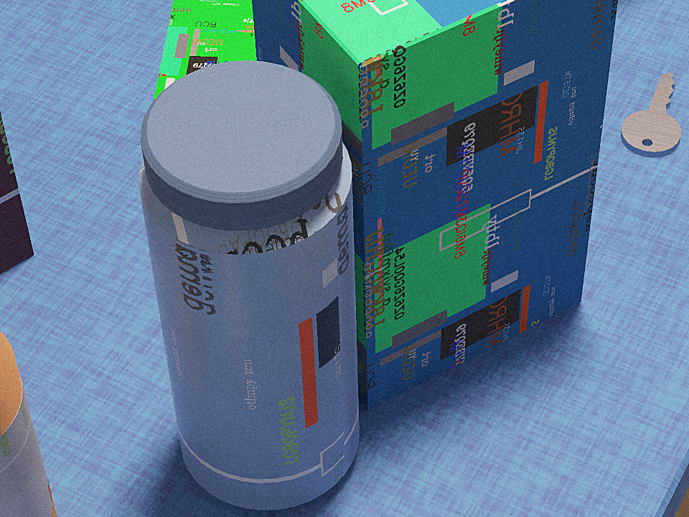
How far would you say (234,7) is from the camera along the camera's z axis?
2.288 feet

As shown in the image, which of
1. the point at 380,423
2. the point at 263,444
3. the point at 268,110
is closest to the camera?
the point at 268,110

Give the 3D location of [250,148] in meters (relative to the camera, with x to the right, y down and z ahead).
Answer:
(-0.026, -0.030, 0.480)

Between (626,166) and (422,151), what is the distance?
0.584 ft

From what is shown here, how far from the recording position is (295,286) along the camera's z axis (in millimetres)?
497

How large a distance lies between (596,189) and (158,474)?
20.6cm

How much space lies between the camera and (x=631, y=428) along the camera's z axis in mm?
603

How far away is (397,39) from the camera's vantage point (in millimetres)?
494

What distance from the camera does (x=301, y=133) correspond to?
1.586 feet

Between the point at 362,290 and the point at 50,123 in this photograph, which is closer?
the point at 362,290

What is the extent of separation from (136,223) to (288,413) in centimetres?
15.7

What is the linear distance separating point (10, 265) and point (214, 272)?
188mm

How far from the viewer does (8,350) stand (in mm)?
515

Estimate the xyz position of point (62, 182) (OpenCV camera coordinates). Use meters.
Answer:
(-0.110, -0.030, 0.686)

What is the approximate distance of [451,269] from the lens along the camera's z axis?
579 mm

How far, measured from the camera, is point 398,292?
0.571 metres

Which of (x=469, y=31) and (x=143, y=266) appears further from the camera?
(x=143, y=266)
